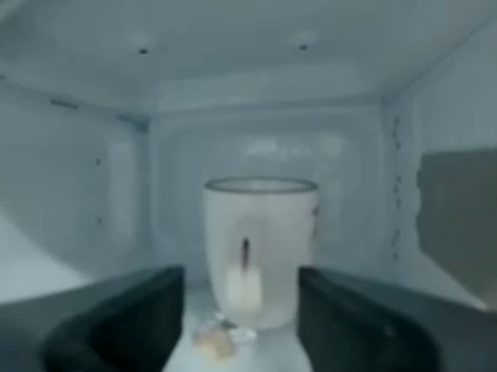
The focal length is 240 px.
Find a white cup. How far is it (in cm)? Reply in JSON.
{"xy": [258, 221], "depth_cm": 12.8}
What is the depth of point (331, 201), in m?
0.25
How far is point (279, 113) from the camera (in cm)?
26.7
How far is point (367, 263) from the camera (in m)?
0.23
